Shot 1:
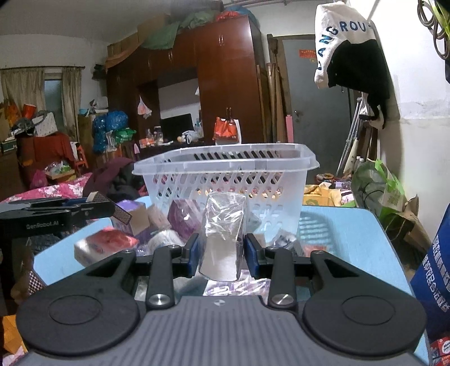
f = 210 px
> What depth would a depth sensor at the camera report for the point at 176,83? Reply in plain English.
The point at 176,83 lies at roughly 10.3 ft from the camera.
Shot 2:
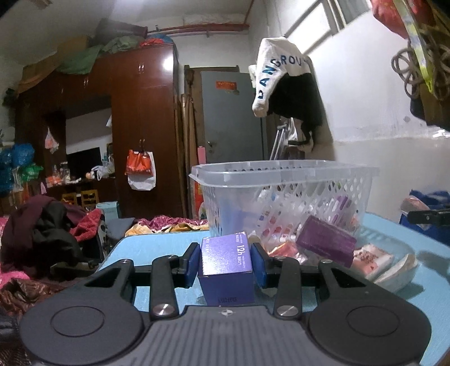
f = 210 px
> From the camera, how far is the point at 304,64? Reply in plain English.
The depth at the point at 304,64 is 4.0 ft.
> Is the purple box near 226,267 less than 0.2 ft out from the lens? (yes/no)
No
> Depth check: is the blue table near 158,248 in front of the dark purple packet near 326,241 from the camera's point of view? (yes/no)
No
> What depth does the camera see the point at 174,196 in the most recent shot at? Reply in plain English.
The depth at the point at 174,196 in the most recent shot is 7.8 ft.
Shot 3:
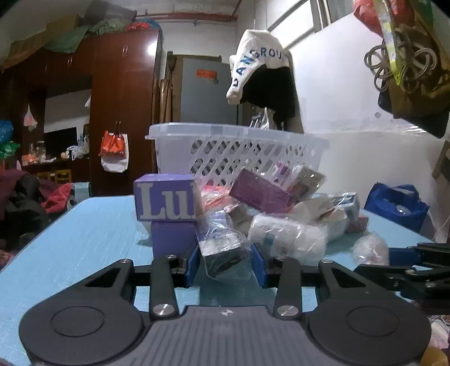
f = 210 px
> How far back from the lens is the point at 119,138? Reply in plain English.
The range from the camera to the point at 119,138 is 6.8 ft.
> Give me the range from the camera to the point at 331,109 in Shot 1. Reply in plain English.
In camera coordinates, the point at 331,109 in Shot 1 has a depth of 7.4 ft.
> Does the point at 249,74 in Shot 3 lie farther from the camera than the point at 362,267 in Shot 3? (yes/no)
Yes
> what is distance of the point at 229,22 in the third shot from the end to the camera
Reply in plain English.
The point at 229,22 in the third shot from the end appears at a camera distance of 6.7 ft.
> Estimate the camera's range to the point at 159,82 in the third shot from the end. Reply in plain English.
The distance between the lens and the point at 159,82 in the third shot from the end is 9.7 ft.
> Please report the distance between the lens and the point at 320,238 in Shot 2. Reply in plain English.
Seen from the camera, the point at 320,238 in Shot 2 lies at a depth of 0.7 ft.
